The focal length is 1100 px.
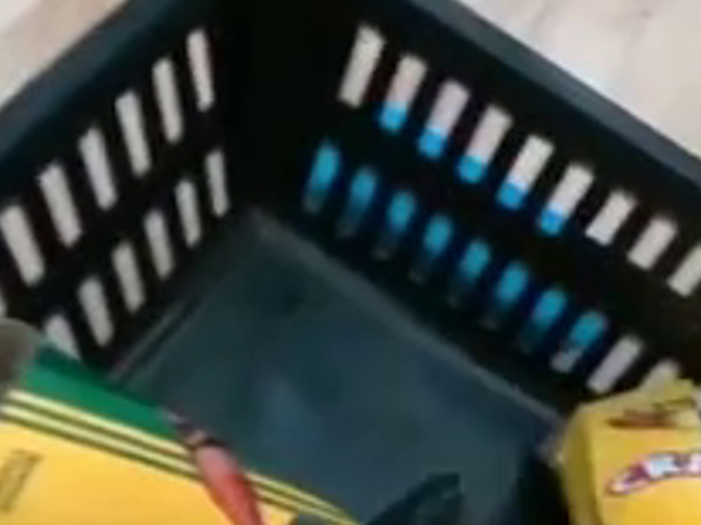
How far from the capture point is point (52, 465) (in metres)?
0.12

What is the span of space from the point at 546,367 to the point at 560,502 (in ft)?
0.07

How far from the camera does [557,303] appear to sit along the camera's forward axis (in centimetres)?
17.2

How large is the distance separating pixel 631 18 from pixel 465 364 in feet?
0.30

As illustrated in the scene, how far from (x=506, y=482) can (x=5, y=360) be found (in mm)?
83

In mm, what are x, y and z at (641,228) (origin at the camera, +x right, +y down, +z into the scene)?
(42, -5, 153)

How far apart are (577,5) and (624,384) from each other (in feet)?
0.30

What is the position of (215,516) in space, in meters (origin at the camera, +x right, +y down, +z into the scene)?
(-0.014, 0.027, 0.121)

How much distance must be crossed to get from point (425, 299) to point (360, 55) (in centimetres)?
4.3

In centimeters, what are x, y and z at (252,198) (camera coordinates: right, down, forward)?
(-1.5, -1.1, 18.9)

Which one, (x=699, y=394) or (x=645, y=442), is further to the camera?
(x=699, y=394)

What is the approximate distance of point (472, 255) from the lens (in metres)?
0.18

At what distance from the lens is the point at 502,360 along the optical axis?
0.18 m

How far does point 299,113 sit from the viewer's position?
0.18 metres

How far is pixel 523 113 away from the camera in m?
0.15

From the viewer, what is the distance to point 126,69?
0.475 ft

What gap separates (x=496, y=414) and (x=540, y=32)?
8.5 cm

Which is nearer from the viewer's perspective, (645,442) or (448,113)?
(645,442)

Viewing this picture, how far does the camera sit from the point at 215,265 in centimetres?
18.5

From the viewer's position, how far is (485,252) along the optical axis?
174mm
